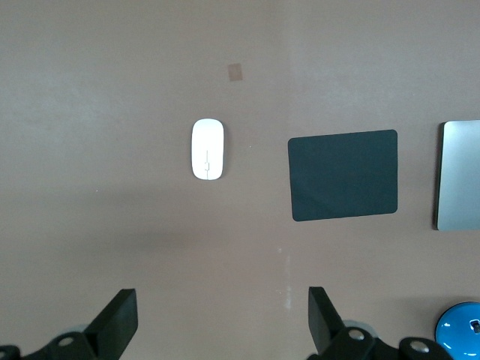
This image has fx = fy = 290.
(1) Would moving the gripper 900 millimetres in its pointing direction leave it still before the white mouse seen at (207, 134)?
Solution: no
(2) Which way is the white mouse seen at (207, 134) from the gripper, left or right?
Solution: left
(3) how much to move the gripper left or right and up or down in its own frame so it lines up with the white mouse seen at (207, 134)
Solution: left 55 millimetres, up 119 millimetres
